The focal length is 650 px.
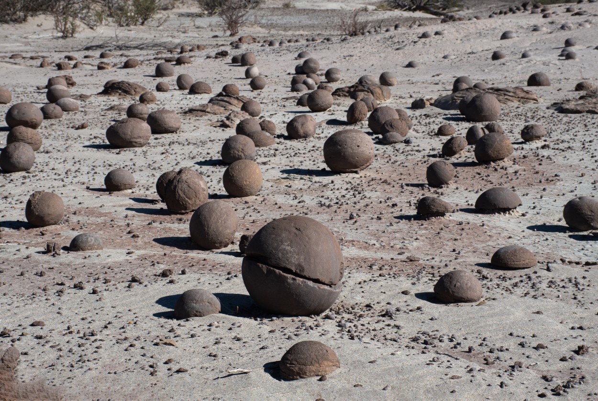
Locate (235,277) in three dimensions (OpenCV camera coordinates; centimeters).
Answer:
(-60, 73, 616)

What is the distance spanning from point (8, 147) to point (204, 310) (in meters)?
6.72

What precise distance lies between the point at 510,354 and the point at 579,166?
674 cm

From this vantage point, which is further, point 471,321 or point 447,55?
point 447,55

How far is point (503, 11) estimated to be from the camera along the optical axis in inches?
1216

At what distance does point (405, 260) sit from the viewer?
6836 millimetres

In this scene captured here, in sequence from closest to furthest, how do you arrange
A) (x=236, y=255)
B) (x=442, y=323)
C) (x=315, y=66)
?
(x=442, y=323) < (x=236, y=255) < (x=315, y=66)

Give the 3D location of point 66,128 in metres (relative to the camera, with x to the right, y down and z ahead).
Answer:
(-4.93, -1.51, 13.70)

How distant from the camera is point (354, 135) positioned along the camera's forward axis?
1025 centimetres

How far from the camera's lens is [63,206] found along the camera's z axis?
7.79m

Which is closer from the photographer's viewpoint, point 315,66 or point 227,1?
point 315,66

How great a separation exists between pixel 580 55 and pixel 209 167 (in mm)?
13847

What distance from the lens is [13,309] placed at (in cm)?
534

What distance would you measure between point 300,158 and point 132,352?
7.23 meters

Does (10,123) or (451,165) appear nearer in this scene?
(451,165)

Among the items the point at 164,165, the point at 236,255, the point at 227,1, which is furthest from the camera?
the point at 227,1

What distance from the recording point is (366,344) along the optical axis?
4.72m

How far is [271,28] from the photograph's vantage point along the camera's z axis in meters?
32.0

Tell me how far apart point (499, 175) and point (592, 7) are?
790 inches

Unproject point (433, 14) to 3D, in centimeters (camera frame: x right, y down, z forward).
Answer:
(783, -1084, 3775)

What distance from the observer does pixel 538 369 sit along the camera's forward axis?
4.40m

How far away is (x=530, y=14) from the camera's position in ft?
87.2

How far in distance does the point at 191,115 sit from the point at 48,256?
27.7 feet
